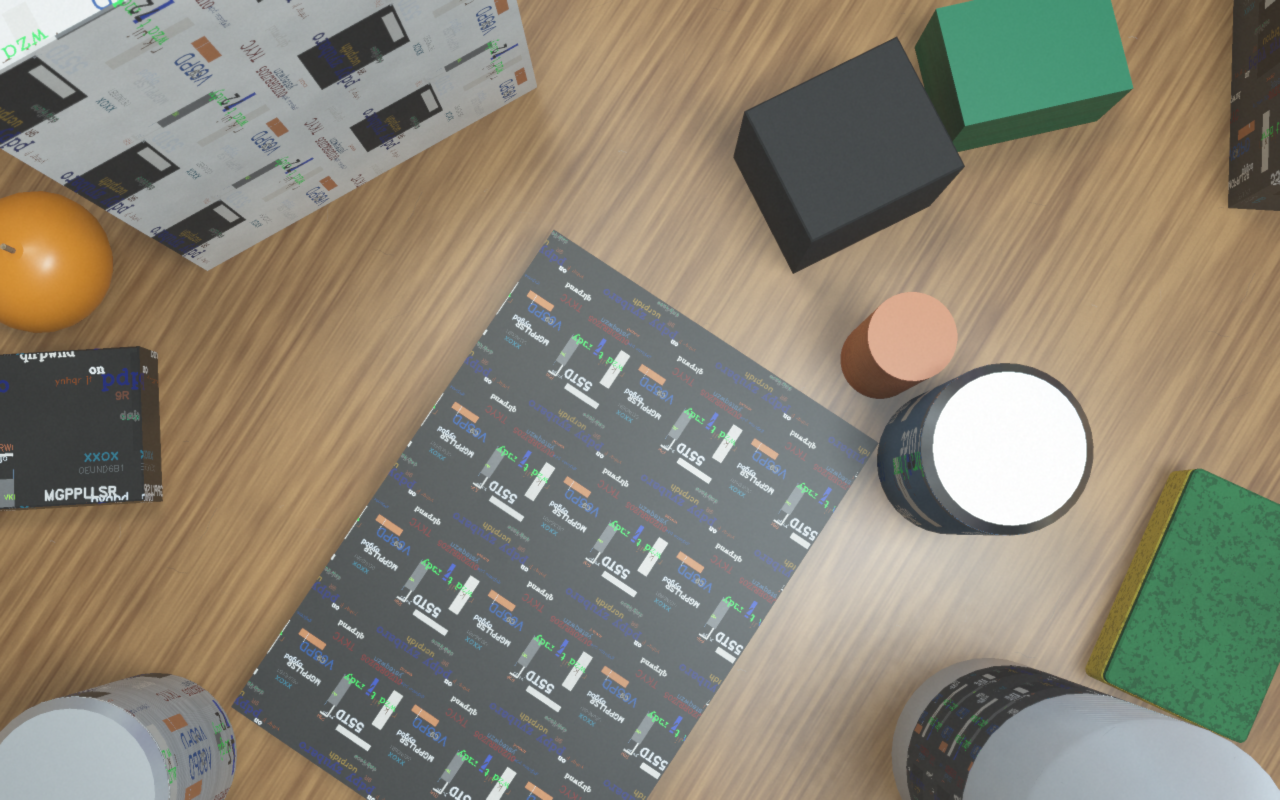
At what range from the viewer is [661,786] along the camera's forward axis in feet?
2.319

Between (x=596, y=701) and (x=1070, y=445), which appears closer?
(x=1070, y=445)

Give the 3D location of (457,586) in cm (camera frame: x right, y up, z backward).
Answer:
(-7.9, -8.1, -68.2)

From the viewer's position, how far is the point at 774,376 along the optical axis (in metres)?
0.689

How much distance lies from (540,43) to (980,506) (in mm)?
305

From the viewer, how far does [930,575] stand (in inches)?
28.12

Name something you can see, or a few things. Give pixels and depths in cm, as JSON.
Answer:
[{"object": "box", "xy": [845, 154], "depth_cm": 64.7}, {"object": "sponge", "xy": [1199, 607], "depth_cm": 67.9}]

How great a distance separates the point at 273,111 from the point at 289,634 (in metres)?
0.230

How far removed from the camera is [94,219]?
69.8 centimetres

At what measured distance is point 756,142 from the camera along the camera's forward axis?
0.656 metres

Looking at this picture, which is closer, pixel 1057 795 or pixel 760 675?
pixel 1057 795

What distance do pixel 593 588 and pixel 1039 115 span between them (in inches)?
11.18

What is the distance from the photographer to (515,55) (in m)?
0.673

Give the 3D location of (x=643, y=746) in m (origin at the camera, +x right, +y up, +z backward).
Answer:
(0.002, -0.149, -0.676)

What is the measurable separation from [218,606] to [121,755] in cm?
12.1

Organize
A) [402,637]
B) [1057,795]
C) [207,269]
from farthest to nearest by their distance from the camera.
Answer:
[207,269], [402,637], [1057,795]

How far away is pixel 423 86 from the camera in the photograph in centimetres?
64.8

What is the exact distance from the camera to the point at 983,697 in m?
0.610
